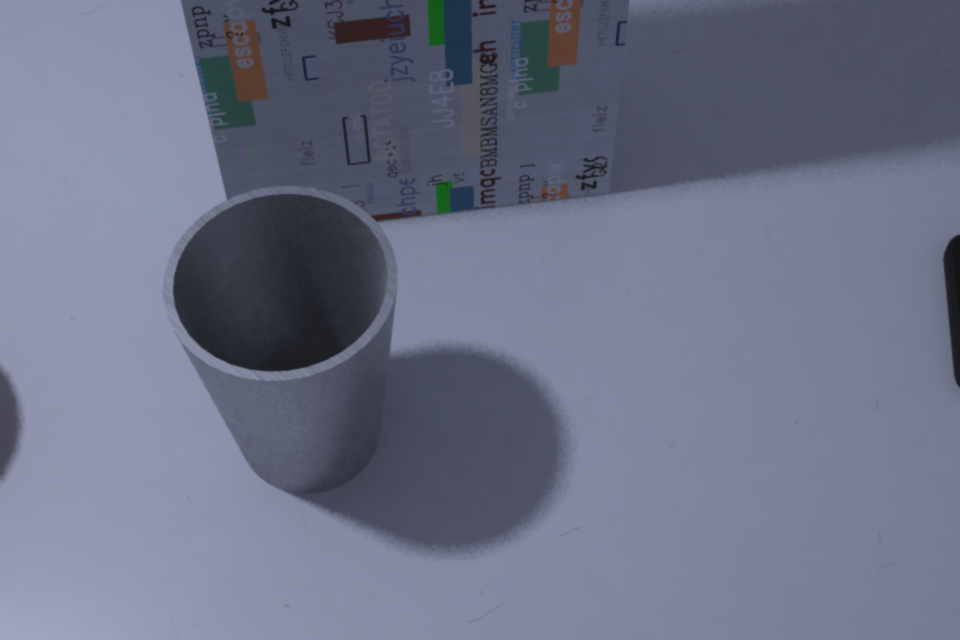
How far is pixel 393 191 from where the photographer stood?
1.895 ft

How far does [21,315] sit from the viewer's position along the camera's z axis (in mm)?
570

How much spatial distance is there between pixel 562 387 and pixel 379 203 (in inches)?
3.88

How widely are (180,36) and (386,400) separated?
0.193 meters

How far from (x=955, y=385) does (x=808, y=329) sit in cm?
5.4

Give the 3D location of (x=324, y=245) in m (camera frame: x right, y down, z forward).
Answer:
(-0.049, -0.024, 0.499)

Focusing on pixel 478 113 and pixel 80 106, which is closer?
pixel 478 113

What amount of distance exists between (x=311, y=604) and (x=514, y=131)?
0.588 ft

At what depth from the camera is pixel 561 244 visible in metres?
0.586

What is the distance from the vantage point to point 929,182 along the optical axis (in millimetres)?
601

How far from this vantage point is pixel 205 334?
0.496 m

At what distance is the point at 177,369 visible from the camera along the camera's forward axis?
0.558 metres

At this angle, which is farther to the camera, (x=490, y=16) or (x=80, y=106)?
(x=80, y=106)

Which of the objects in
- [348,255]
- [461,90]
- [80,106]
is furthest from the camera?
[80,106]

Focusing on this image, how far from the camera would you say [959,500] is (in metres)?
0.529

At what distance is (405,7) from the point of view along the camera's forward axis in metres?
0.499

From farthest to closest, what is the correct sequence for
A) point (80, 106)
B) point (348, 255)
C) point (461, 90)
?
point (80, 106) > point (461, 90) > point (348, 255)

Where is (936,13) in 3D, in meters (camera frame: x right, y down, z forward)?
(0.188, -0.126, 0.648)

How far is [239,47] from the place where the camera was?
0.503m

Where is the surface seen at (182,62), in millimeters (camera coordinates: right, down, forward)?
(-120, -104, 635)

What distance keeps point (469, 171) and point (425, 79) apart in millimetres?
55

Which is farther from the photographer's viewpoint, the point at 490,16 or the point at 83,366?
the point at 83,366

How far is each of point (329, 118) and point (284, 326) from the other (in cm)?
7.3
